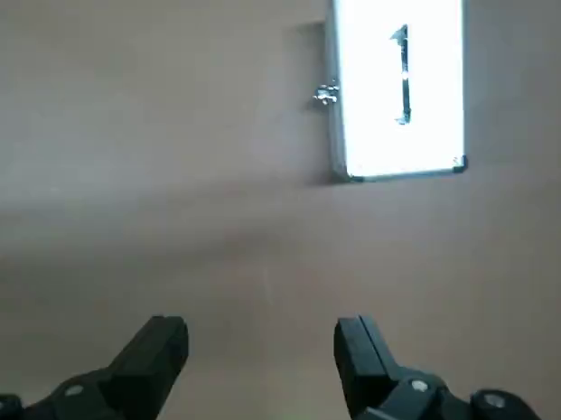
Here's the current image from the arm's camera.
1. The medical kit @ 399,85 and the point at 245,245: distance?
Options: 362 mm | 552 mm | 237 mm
362 mm
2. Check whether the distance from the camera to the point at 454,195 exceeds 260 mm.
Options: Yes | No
Yes
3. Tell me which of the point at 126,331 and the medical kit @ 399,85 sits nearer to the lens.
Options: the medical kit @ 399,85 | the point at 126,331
the medical kit @ 399,85
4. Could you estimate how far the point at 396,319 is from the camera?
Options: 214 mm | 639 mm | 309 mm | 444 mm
639 mm
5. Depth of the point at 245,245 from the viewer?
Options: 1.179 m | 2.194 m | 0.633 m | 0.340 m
0.633 m
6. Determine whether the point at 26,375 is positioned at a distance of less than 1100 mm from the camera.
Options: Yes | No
Yes
